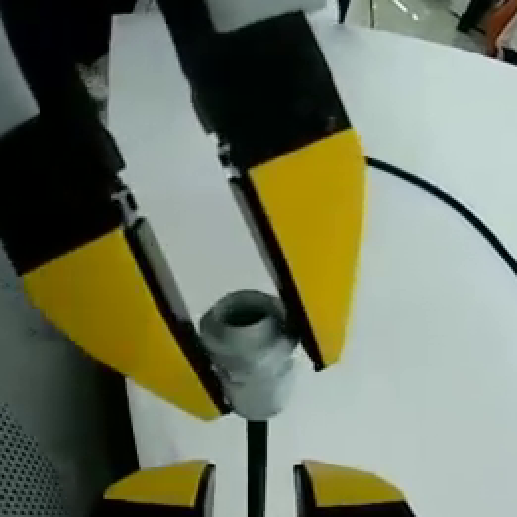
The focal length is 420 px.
The span of the gland along its longest direction is 2.9 centimetres.
Side to side, the width of the gland is about 1.8 centimetres.
